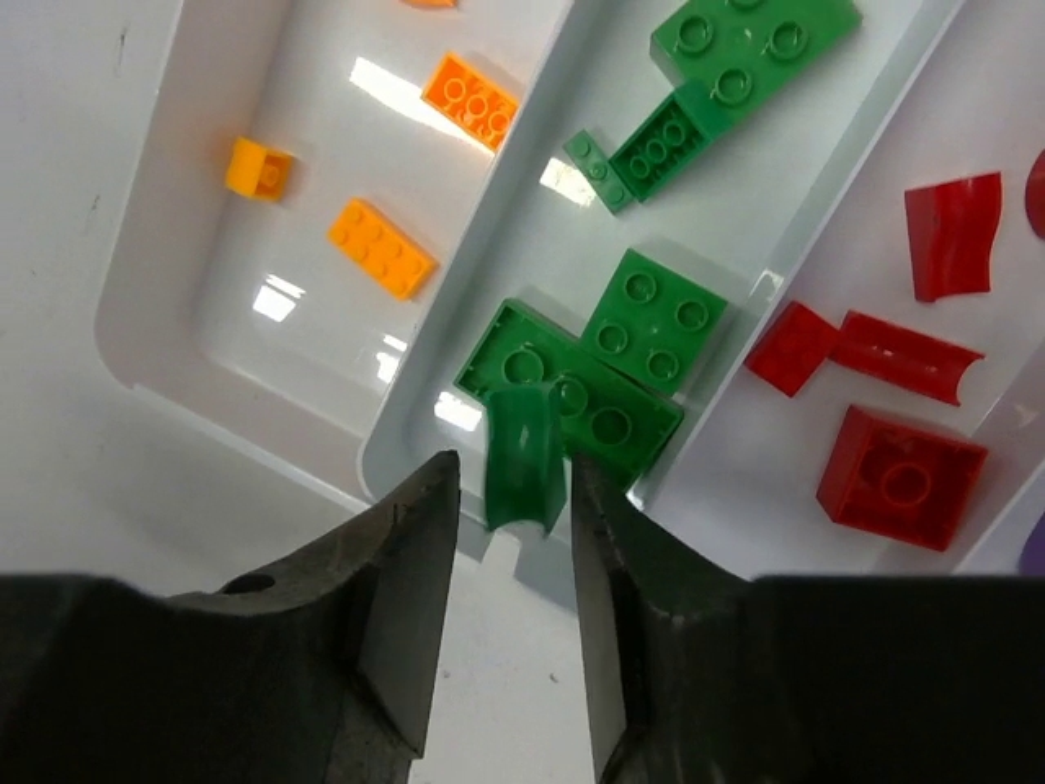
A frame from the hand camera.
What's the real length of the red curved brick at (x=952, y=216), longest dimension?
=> roughly 3.1 cm
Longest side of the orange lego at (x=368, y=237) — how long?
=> roughly 3.2 cm
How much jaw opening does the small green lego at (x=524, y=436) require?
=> roughly 1.8 cm
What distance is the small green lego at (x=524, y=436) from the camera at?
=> roughly 15.0 cm
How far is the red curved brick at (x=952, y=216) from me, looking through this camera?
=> roughly 16.9 cm
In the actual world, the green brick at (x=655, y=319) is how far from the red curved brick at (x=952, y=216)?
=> roughly 8.3 cm
